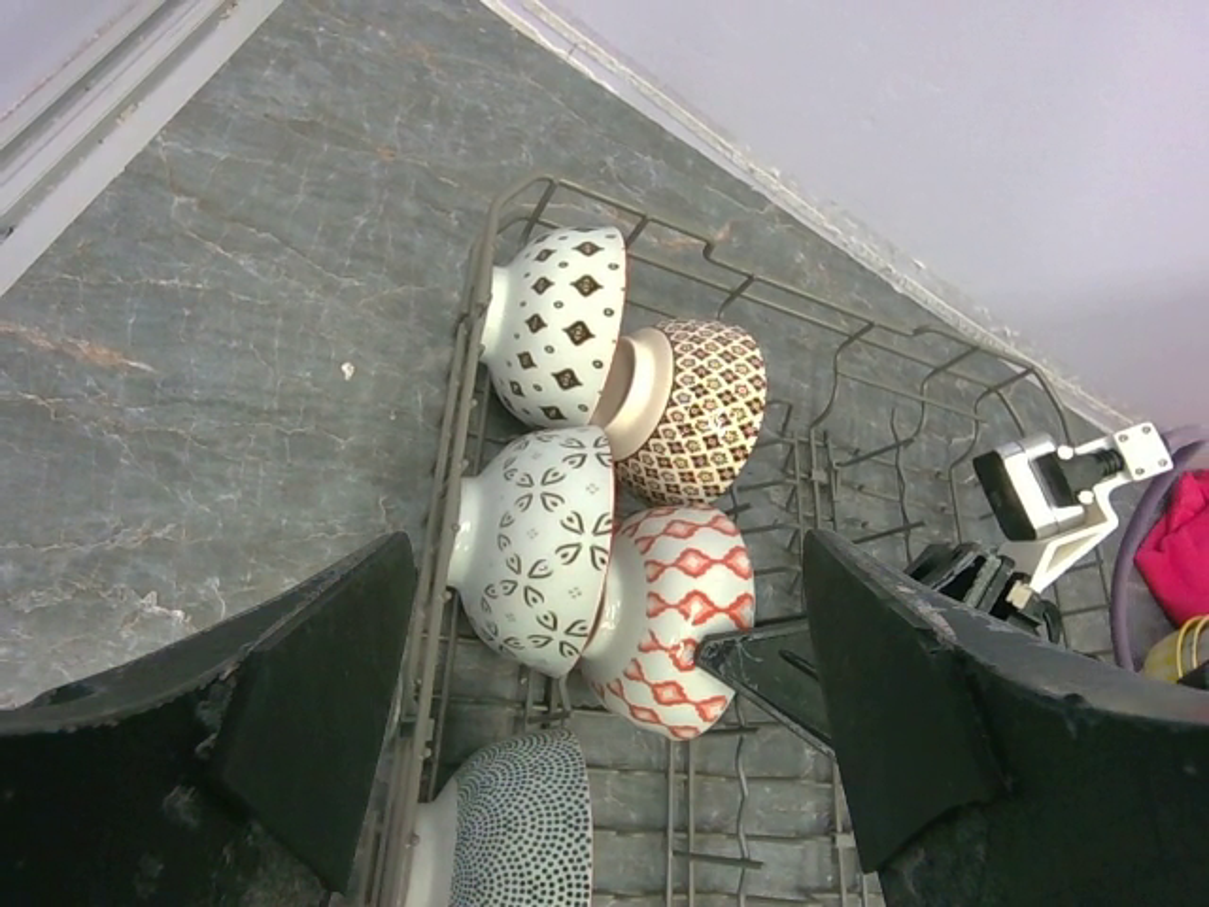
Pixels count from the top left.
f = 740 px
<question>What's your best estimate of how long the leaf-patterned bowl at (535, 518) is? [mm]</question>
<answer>97</answer>
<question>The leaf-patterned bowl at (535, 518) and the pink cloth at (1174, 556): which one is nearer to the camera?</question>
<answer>leaf-patterned bowl</answer>
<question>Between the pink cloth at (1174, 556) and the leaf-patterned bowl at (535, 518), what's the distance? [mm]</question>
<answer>684</answer>
